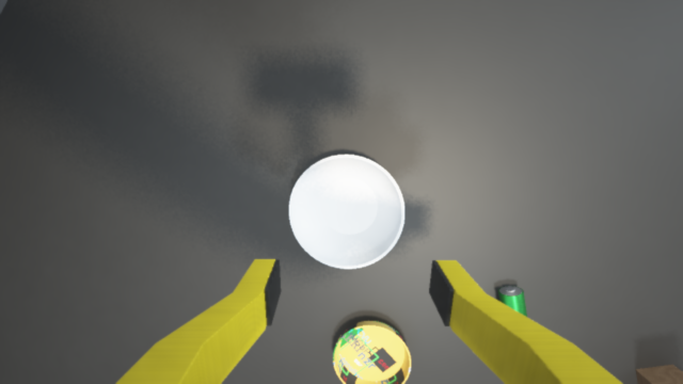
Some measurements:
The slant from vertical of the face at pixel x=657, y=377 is 0 deg.
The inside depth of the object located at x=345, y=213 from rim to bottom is 1.0in.
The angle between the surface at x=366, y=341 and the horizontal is 0 deg.
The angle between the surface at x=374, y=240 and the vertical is 40 deg.
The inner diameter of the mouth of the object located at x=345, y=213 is 3.4in.
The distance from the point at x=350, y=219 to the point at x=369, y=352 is 4.9in.
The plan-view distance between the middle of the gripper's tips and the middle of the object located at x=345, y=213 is 0.7in.
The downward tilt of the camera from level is 79 deg.
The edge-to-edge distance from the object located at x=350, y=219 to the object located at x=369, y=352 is 2.3in.
